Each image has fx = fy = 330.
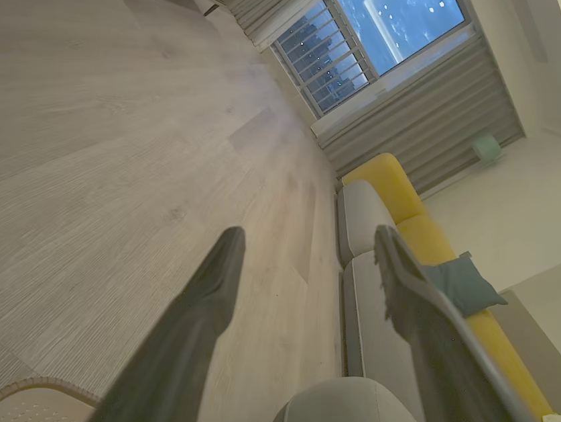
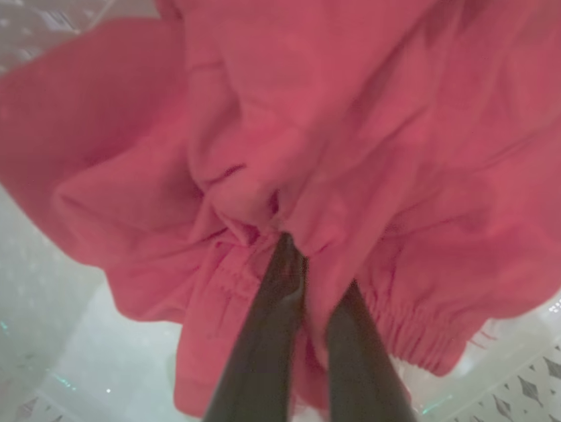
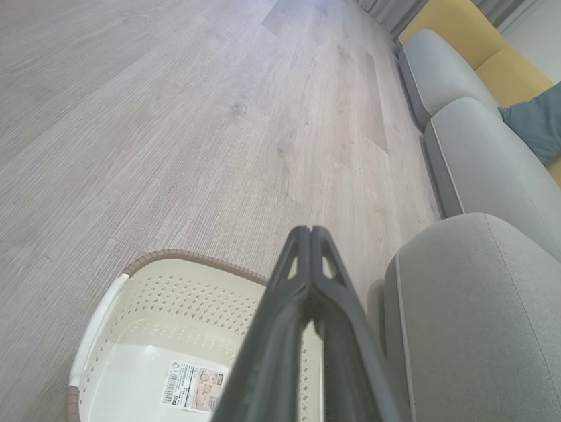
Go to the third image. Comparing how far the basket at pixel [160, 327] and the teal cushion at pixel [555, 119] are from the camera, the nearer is the basket.
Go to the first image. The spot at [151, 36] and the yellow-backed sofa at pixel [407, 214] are 8 ft apart.
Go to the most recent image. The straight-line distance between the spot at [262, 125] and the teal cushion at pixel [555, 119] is 5 ft.
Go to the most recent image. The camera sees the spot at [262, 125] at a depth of 3 ft.
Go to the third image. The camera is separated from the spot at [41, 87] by 2 ft.
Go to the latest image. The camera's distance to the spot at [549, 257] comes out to 2 ft.
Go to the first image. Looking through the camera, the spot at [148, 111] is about 4 ft away.
